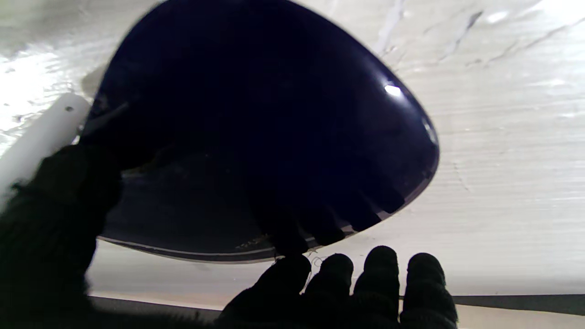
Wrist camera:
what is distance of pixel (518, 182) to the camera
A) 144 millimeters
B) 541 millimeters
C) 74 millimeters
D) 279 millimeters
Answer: A
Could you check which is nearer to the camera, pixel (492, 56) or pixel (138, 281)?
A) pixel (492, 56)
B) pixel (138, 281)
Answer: A
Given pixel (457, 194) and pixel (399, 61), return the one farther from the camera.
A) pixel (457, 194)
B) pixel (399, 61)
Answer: A
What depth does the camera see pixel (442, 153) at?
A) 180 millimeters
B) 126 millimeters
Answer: B
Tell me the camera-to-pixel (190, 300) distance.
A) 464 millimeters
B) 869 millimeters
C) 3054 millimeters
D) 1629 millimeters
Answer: A
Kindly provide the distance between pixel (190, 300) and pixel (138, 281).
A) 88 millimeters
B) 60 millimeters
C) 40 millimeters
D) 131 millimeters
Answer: D
